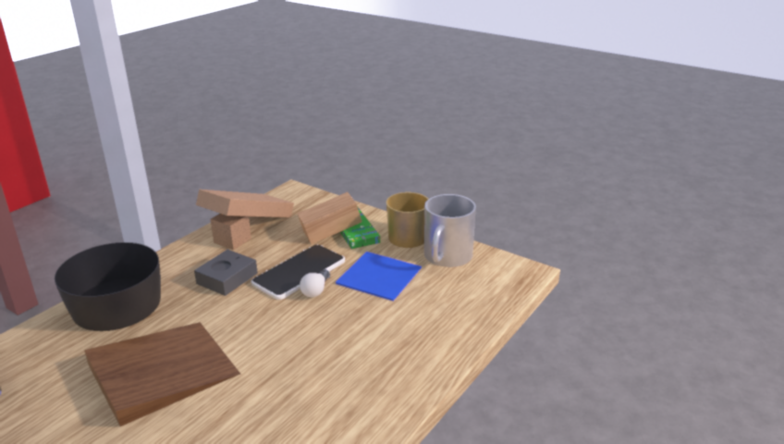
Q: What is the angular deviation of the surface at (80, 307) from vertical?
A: 6 deg
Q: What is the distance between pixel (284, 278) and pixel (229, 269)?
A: 3.5 inches
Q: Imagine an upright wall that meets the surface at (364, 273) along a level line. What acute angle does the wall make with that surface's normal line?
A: 0 deg
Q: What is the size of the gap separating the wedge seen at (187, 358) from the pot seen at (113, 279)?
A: 1.9 inches
